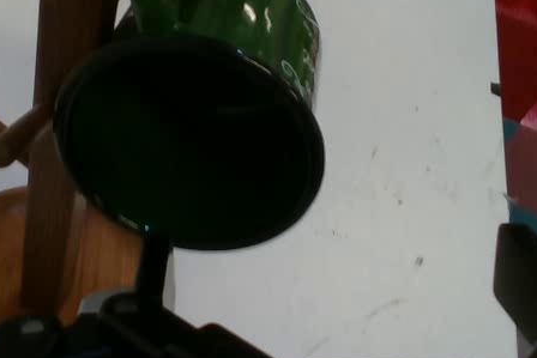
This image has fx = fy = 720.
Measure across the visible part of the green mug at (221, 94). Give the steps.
Physical size ≈ 7.1 cm
Edges: (106, 46), (320, 136)
Apparent size = √((320 − 106)² + (136 − 46)²) = 232 px
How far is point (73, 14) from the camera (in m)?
0.243
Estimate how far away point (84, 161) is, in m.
0.256
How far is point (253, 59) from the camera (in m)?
0.213
